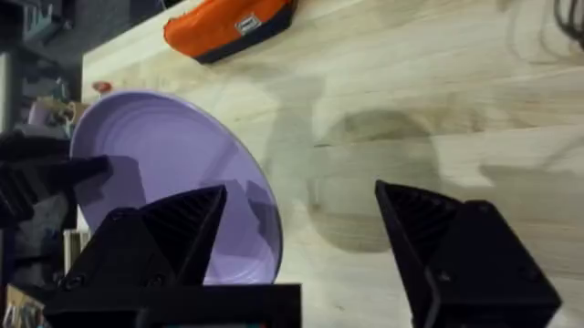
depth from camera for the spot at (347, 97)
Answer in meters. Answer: 0.435 m
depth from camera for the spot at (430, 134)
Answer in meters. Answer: 0.370 m
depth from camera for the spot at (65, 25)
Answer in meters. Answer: 2.477 m
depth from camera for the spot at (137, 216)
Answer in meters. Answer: 0.148 m
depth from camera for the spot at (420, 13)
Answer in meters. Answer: 0.384 m
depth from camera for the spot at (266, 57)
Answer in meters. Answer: 0.525 m
